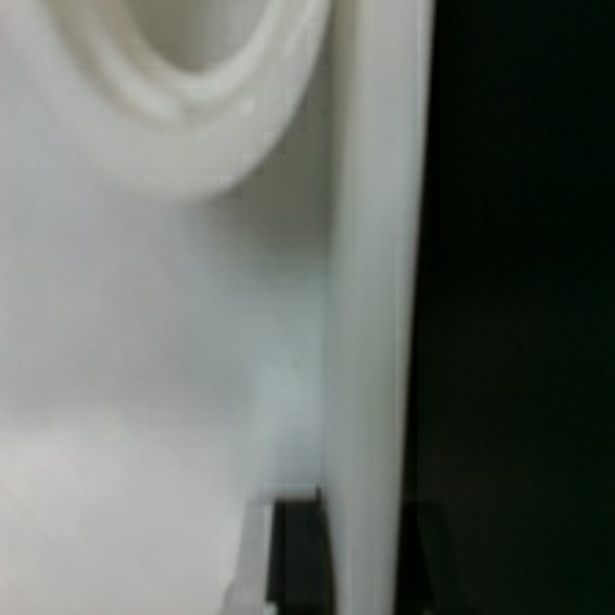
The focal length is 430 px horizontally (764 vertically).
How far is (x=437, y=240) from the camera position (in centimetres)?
8.4

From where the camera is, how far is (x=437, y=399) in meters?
0.09

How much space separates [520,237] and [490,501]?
1.35 inches

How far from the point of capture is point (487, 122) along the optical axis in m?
0.08

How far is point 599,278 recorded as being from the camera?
88mm

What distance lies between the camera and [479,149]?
0.267ft

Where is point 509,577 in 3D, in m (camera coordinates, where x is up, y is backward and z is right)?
(-0.036, -0.102, 0.046)

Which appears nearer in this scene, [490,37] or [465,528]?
[490,37]

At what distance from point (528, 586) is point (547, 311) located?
1.56 inches

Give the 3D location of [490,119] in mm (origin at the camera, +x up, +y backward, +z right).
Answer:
(19, -80, 33)

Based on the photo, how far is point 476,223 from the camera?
0.08 meters

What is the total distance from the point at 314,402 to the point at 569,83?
0.213 feet

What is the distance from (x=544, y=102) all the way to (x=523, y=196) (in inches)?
0.40

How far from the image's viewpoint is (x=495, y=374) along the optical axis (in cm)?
9.1

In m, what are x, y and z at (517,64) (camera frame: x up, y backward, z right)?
(0.024, -0.079, 0.037)

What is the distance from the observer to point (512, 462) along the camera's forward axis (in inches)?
3.76

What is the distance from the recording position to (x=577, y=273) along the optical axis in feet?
0.29
